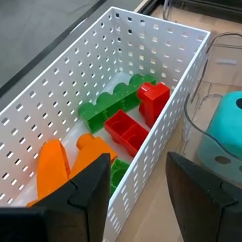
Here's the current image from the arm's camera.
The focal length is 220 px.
(1) How far ahead along the tool axis is the white perforated basket seen at 25,128 from the TCP?
Solution: 0.133m.
(2) In which lateral direction, left or right, does the white perforated basket seen at 25,128 sit relative to the gripper?
Solution: Left.
